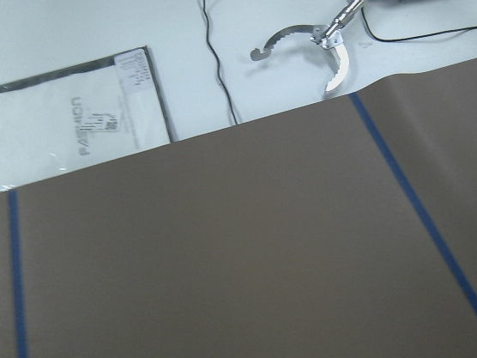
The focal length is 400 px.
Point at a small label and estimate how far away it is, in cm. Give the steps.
Location: (132, 64)
Opposite edges: (118, 75), (149, 67)
Apparent size = √((149 − 118)² + (75 − 67)²) = 32 px
Real size ≈ 5.1 cm
Depth = focal length × real size / apparent size = 400 × 5.1 / 32 = 63.7 cm
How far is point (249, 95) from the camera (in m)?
0.624
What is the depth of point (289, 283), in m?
0.376
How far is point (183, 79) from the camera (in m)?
0.646
